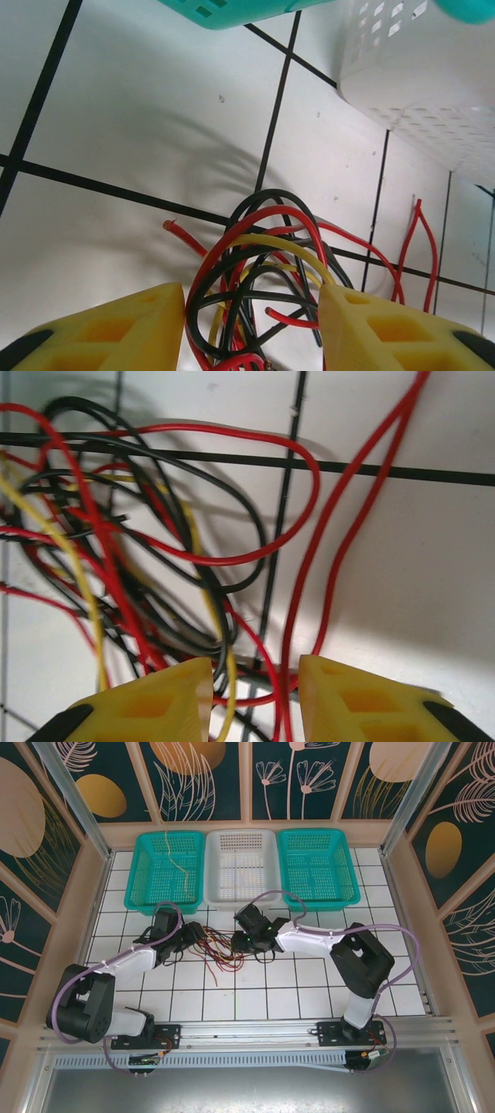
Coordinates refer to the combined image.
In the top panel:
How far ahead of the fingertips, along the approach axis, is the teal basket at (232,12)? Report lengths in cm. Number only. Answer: 6.4
